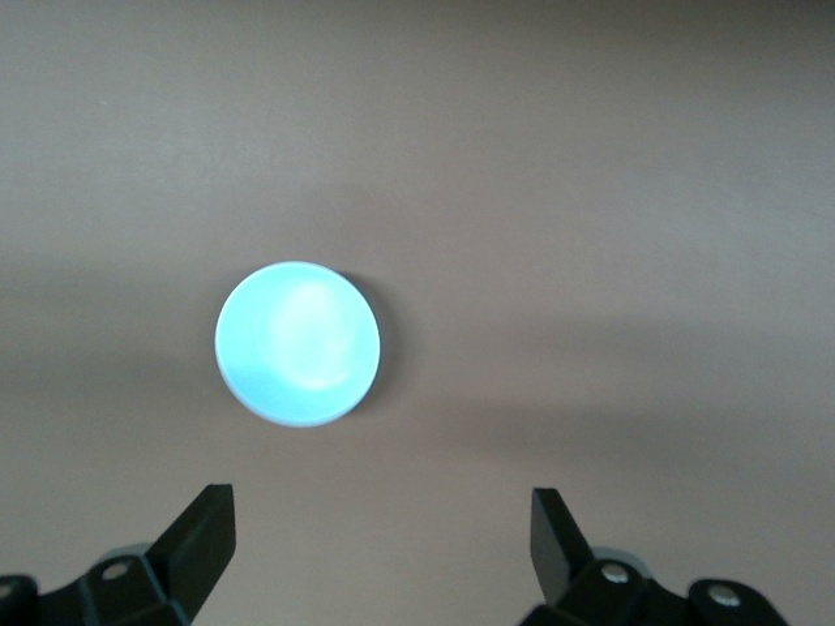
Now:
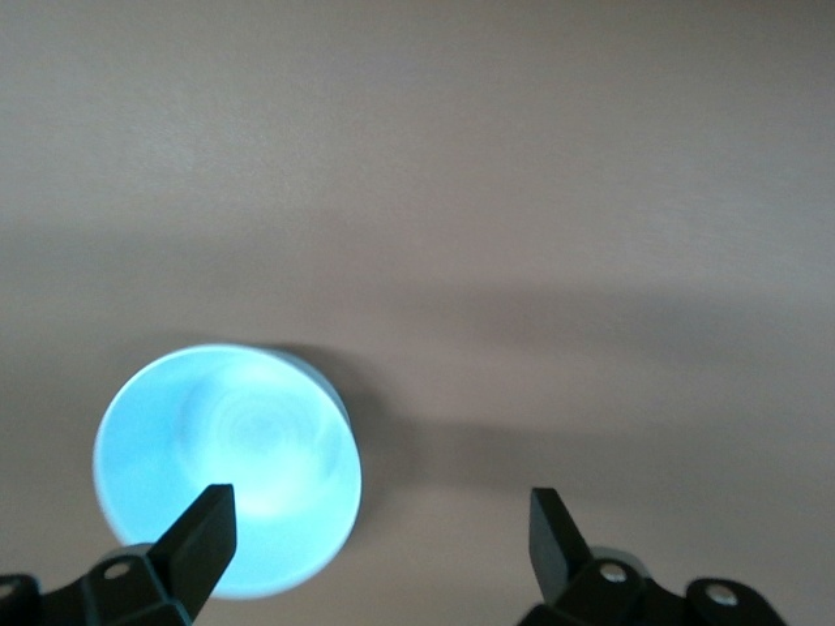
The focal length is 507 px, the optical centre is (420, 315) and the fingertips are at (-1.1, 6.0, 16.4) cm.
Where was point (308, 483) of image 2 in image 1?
[342, 363]
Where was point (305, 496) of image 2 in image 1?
[341, 372]
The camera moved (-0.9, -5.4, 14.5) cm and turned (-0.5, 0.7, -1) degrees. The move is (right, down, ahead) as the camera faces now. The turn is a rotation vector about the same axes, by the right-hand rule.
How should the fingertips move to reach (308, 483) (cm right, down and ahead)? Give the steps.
Same point in image 1: (342, 363)
Lens distortion: small
With the camera's turn undone = (342, 363) rotated by (0.5, -0.7, 1) degrees = (335, 357)
Parallax in y = 357 - 483 = -126 px
Pixels from centre = 357 - 315 = 42 px
Depth = (focal length * move down - pixels from centre * move ahead) / parallax = (507 * (-5.4) - 42 * 14.5) / (-126) = (-2737.8 - 609) / (-126) = -3346.8 / (-126) = 26.6 cm
Right of the camera = (x - centre x) * depth / focal length = (308 - 420) * 26.6 / 507 = -5.9 cm
Down from the camera = (y - centre y) * depth / focal length = (483 - 315) * 26.6 / 507 = 8.8 cm
From the fingertips = (right, down, depth) - fingertips = (-5.9, 8.8, 26.6) - (-1.1, 6.0, 16.4) = (-4.8, 2.8, 10.2) cm
Would the fingertips close on that exact spot? no
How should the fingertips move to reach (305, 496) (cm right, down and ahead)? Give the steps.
Same point in image 1: (341, 372)
Lens distortion: small
With the camera's turn undone = (341, 372) rotated by (0.5, -0.7, 1) degrees = (334, 366)
Parallax in y = 366 - 496 = -130 px
Pixels from centre = 366 - 315 = 51 px
Depth = (focal length * move down - pixels from centre * move ahead) / parallax = (507 * (-5.4) - 51 * 14.5) / (-130) = (-2737.8 - 739.5) / (-130) = -3477.3 / (-130) = 26.7 cm
Right of the camera = (x - centre x) * depth / focal length = (305 - 420) * 26.7 / 507 = -6.1 cm
Down from the camera = (y - centre y) * depth / focal length = (496 - 315) * 26.7 / 507 = 9.5 cm
From the fingertips = (right, down, depth) - fingertips = (-6.1, 9.5, 26.7) - (-1.1, 6.0, 16.4) = (-5.0, 3.5, 10.3) cm
Would the fingertips close on that exact spot? no
